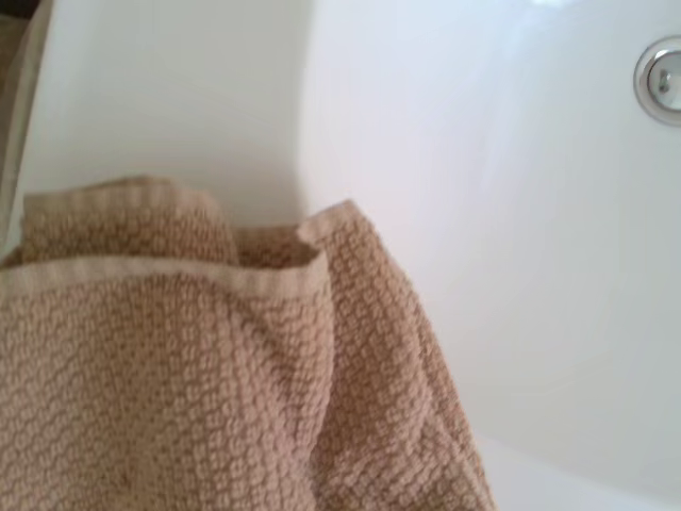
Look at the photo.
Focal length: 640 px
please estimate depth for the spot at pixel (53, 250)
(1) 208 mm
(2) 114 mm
(1)
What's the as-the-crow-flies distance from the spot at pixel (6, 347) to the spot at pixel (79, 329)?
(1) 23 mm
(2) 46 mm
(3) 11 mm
(1)
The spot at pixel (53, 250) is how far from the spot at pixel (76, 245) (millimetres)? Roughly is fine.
7 mm
